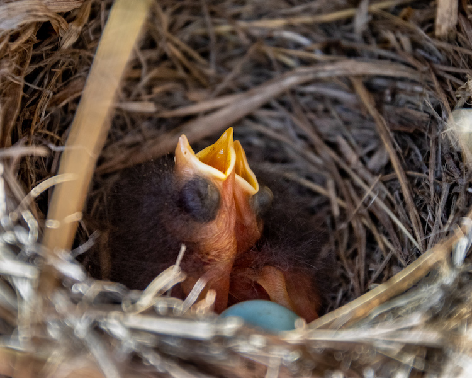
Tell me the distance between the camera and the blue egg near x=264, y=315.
188 millimetres
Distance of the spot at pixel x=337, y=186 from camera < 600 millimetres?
yep
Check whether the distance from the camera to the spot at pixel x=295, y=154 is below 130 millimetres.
nope
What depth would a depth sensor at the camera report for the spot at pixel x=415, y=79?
252 millimetres
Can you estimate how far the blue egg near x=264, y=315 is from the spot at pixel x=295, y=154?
107 millimetres
